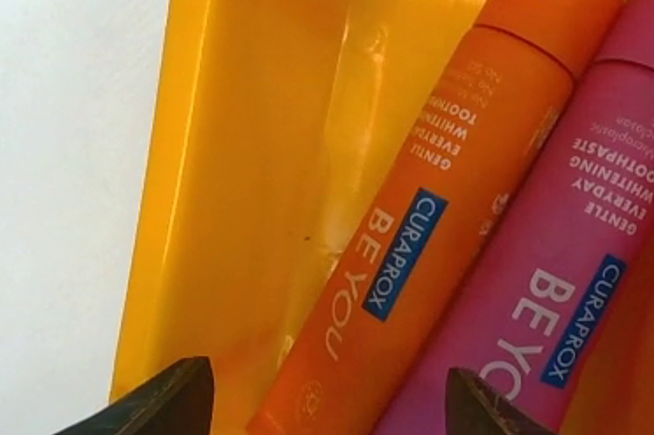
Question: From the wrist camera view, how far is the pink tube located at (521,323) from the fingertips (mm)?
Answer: About 46 mm.

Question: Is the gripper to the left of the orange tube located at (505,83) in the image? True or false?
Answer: True

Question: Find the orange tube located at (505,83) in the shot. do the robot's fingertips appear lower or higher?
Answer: In the shot, the robot's fingertips appear lower than the orange tube located at (505,83).

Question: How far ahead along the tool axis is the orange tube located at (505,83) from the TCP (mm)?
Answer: Close to 57 mm.

